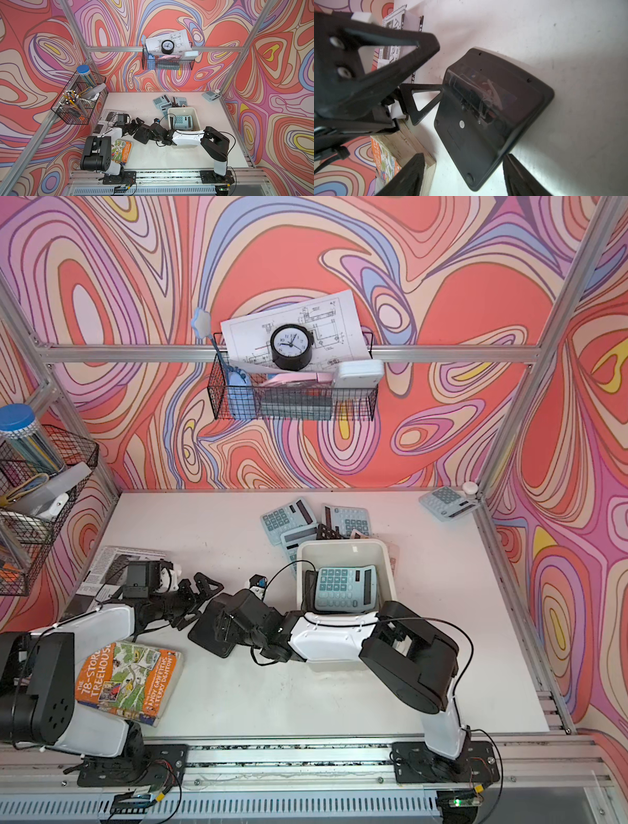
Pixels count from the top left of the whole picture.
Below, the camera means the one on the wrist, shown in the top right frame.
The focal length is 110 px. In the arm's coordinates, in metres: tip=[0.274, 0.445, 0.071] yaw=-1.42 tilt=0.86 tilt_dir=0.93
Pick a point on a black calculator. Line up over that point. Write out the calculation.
Black calculator: at (492, 118)
Spot straight below the gripper: (482, 151)
Offset right in the image: about 0.013 m
Offset up in the image: about 0.032 m
Image right, in the arm's axes = (cos(yaw), sin(yaw)) = (cos(-1.42), sin(-1.42)) = (0.150, -0.989)
Image up, in the arm's axes = (-sin(yaw), cos(yaw)) = (0.989, 0.150)
Move = offset right * image right + offset up * image up = 0.013 * (0.150, -0.989) + 0.032 * (0.989, 0.150) = (0.034, -0.008) m
New position = tip + move = (0.274, 0.445) + (0.034, -0.008) = (0.308, 0.437) m
Distance to move = sqrt(0.034^2 + (-0.008)^2) = 0.035 m
Already lined up (within 0.02 m)? 0.035 >= 0.02, so no
